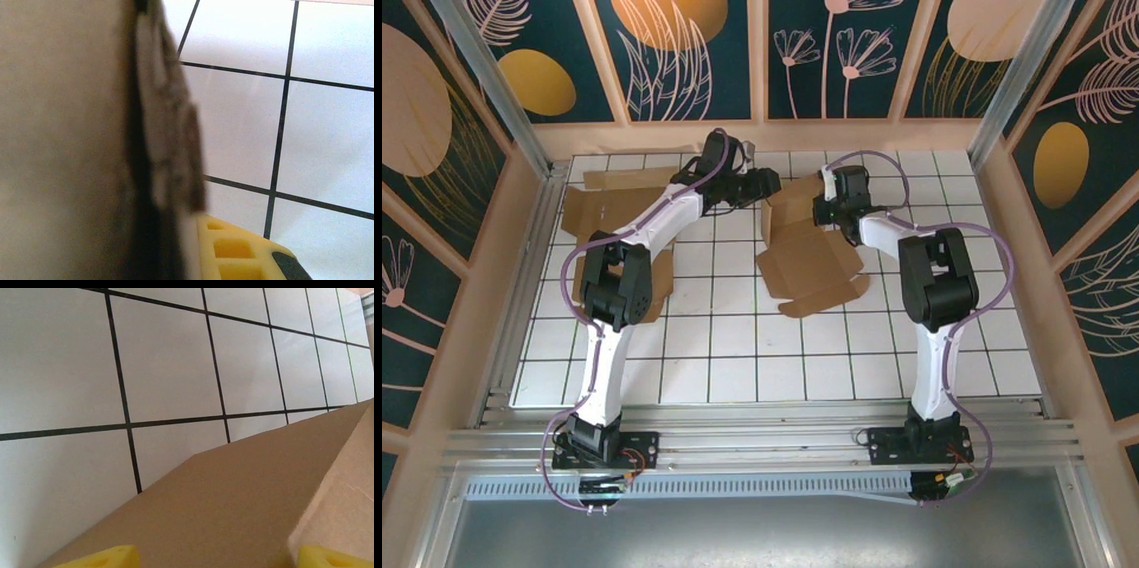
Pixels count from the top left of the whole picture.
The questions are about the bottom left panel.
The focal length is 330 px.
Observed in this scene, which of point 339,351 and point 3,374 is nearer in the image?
point 3,374

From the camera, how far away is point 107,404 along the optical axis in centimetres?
23.1

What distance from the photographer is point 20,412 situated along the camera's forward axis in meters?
0.197

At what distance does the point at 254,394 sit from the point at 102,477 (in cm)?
18.2

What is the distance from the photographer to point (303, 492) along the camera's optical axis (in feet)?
0.391

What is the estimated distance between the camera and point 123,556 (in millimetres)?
82

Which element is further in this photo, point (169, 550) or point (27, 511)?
point (27, 511)

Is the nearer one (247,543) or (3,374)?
(247,543)

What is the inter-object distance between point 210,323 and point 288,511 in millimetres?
237

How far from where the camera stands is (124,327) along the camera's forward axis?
9.86 inches

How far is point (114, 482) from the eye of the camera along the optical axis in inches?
8.86

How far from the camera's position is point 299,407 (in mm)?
383

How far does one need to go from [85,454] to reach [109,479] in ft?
0.076

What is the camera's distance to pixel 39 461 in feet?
0.652

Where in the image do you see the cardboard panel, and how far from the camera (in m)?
(220, 515), 0.135 m

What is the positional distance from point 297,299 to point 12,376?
0.358 meters

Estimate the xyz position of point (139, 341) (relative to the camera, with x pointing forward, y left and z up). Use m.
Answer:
(0.257, 0.036, 0.066)

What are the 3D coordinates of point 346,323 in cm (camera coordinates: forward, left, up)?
(50.7, -25.5, 16.9)
